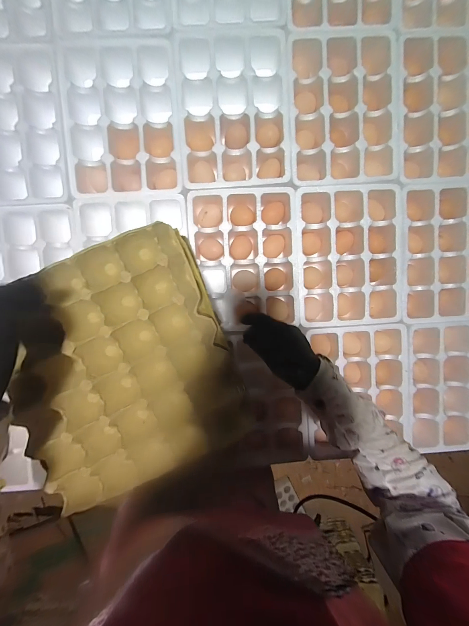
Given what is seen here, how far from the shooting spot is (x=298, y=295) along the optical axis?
43.9cm

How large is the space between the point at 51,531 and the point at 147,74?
5.649ft

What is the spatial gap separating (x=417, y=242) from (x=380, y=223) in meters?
0.079

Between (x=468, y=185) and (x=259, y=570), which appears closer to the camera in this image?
(x=259, y=570)

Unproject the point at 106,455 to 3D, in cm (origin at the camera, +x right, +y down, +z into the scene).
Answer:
(-17.0, 19.0, 33.1)

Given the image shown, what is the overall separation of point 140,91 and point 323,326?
50.2cm

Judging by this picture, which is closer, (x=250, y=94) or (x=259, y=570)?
(x=259, y=570)

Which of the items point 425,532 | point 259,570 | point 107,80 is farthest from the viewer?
point 107,80

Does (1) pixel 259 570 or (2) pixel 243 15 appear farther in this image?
(2) pixel 243 15

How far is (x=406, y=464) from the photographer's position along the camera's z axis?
294 millimetres

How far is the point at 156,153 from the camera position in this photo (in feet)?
1.457

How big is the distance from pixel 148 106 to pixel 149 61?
0.064 meters

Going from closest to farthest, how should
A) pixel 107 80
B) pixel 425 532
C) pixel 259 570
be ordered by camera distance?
pixel 259 570 → pixel 425 532 → pixel 107 80

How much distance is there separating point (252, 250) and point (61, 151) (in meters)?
0.356

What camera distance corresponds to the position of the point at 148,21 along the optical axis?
404 mm

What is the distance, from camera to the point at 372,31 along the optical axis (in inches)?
16.45

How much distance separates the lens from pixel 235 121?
1.410ft

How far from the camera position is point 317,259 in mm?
445

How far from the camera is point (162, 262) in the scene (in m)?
0.295

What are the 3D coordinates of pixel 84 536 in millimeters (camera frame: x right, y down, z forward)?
(-719, 1066, 1192)

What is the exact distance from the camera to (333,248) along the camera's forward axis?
438 millimetres

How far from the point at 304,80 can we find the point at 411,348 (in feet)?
1.661

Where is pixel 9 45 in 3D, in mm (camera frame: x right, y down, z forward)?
(-358, -426, 398)
